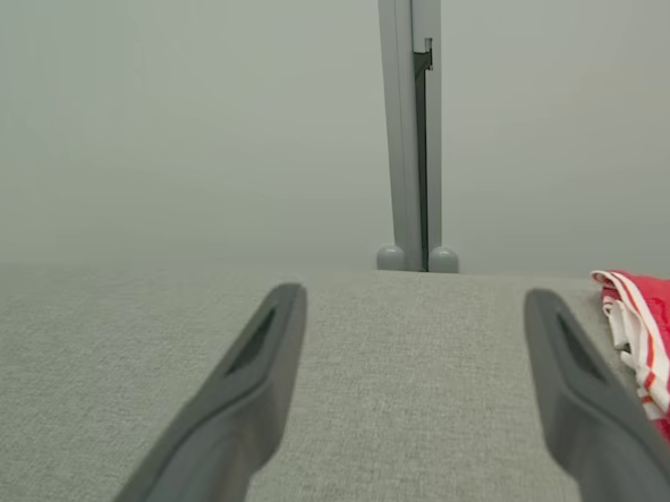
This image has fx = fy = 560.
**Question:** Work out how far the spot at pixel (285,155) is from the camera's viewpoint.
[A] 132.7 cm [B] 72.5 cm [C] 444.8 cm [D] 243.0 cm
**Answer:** B

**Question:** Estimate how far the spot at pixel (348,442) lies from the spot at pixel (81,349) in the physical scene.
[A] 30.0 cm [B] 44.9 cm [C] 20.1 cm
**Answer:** C

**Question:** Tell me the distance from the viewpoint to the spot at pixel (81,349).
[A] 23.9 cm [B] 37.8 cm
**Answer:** B

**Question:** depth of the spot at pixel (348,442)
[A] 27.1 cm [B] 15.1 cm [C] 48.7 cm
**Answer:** A

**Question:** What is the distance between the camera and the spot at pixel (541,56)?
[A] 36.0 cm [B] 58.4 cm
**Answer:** B

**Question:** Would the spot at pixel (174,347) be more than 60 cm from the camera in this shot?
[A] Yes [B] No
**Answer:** B

